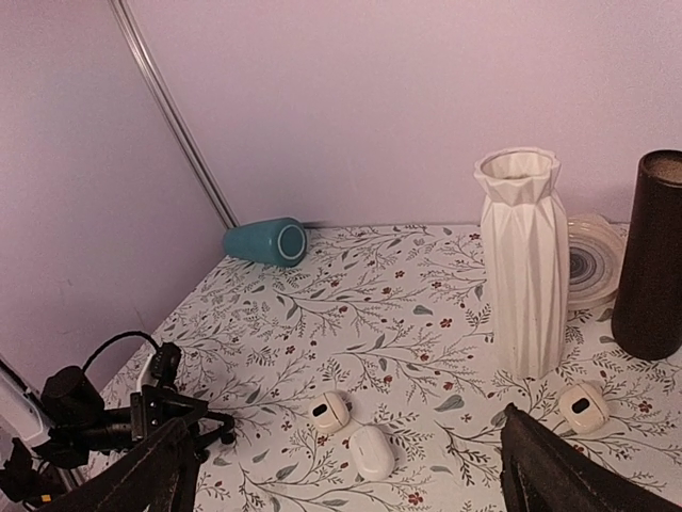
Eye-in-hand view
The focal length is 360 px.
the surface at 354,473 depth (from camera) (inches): 13.4
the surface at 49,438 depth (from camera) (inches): 12.5
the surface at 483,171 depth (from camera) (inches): 10.6
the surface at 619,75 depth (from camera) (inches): 13.6
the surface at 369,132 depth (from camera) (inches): 24.2
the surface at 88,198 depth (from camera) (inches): 26.2
